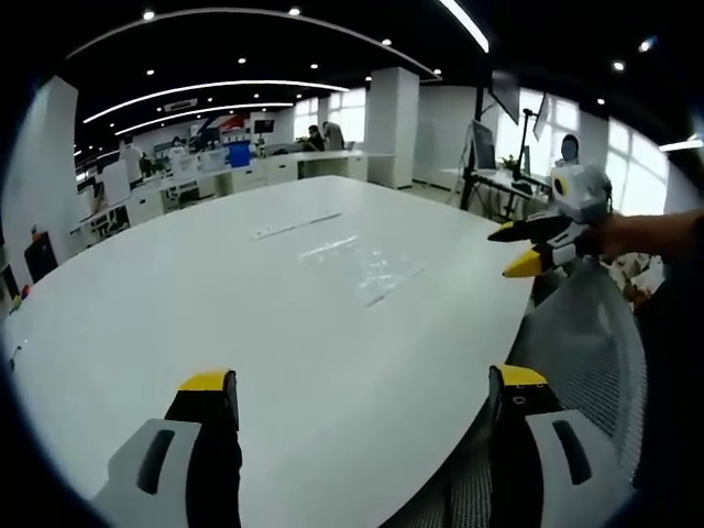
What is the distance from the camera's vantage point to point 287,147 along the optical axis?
362.7 cm

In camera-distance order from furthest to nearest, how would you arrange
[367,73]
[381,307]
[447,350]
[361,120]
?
[361,120], [367,73], [381,307], [447,350]

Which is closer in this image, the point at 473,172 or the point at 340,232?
the point at 340,232

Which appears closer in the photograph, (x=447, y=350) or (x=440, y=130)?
(x=447, y=350)

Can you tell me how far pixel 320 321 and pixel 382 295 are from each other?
4.55 inches

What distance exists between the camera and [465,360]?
0.884 ft

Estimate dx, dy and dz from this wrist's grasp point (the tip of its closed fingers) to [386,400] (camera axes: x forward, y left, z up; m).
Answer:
(0.101, -0.034, -0.100)

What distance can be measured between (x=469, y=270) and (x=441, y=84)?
522.5 centimetres

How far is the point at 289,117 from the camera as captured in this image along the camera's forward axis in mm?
5976

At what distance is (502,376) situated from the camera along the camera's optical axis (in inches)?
3.37

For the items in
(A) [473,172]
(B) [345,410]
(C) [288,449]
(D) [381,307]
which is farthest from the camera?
(A) [473,172]

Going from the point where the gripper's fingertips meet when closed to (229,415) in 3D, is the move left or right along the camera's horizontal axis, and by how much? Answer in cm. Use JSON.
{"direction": "left", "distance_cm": 4.7}

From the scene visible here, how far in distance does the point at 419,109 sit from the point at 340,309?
544.9cm

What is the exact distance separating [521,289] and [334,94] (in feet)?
22.266

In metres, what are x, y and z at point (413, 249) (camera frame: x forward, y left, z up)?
(0.538, -0.128, 0.037)

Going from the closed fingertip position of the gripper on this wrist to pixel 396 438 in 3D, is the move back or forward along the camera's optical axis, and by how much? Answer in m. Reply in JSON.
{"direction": "forward", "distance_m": 0.060}

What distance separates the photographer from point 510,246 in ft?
1.942

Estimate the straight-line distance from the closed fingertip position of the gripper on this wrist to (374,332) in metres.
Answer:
0.198

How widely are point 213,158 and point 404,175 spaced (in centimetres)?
371.3

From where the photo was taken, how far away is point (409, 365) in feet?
0.877

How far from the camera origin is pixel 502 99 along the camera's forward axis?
1.919ft

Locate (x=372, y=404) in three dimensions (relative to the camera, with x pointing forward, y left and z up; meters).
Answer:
(0.221, -0.015, -0.151)

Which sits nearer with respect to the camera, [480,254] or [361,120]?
[480,254]

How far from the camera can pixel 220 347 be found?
268mm

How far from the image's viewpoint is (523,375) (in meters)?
0.081

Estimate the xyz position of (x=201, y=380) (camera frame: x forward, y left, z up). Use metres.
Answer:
(0.079, 0.072, -0.053)

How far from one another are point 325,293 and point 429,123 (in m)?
5.219
